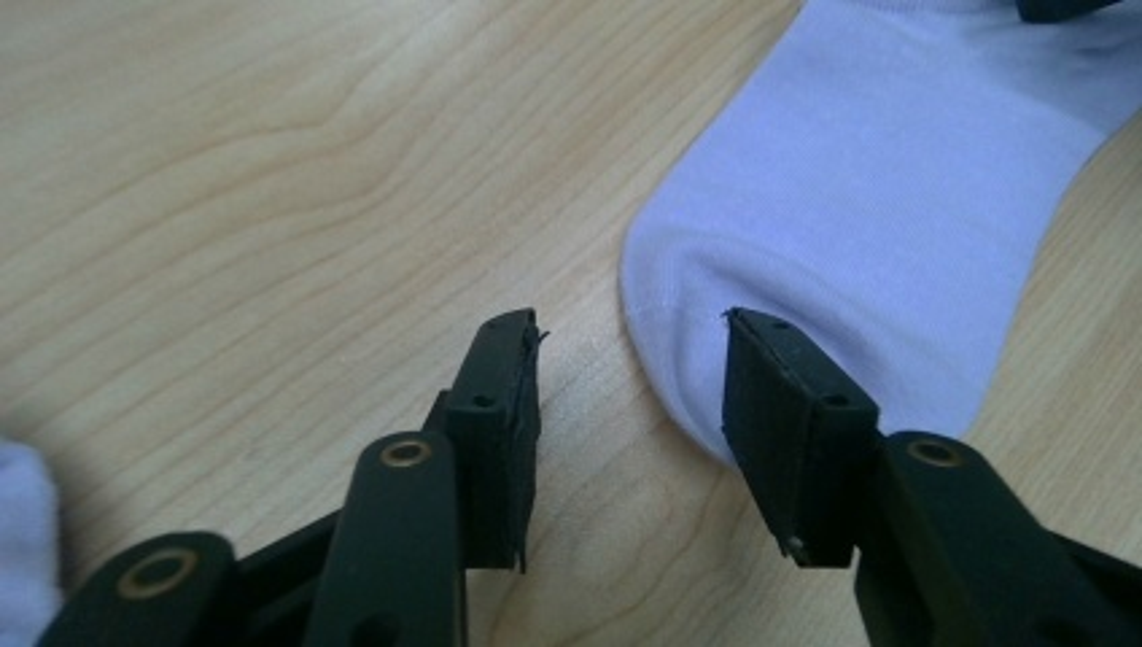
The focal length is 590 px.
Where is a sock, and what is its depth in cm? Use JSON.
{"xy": [847, 214], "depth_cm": 13.9}
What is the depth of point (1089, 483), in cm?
11.9
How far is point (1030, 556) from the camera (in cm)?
5.2
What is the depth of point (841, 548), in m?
0.07
